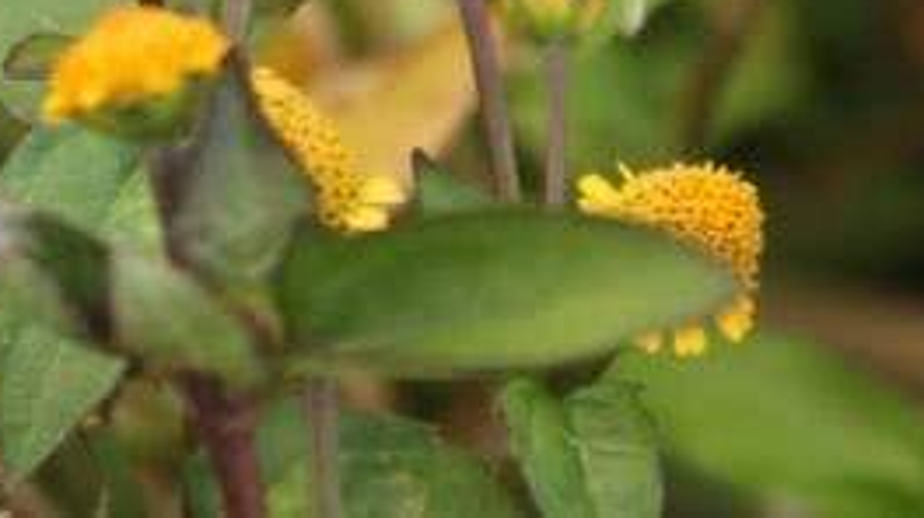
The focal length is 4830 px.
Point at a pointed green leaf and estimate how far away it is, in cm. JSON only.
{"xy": [484, 292], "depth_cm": 19.5}
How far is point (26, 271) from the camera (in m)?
0.194
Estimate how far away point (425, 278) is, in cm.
19.5
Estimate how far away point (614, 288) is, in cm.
19.3
